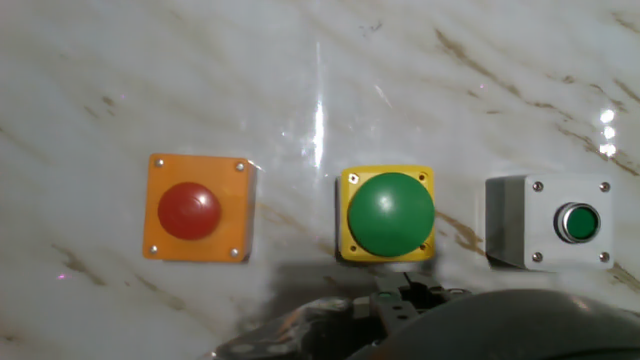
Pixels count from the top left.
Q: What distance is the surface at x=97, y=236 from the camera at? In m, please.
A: 0.39 m.
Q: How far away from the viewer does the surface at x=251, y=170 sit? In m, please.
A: 0.35 m.
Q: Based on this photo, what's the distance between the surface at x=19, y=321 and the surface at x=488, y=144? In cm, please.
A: 44 cm.
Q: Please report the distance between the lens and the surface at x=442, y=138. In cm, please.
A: 41 cm.
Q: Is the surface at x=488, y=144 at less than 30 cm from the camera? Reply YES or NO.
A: NO.
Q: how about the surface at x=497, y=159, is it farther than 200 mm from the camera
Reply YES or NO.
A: YES.
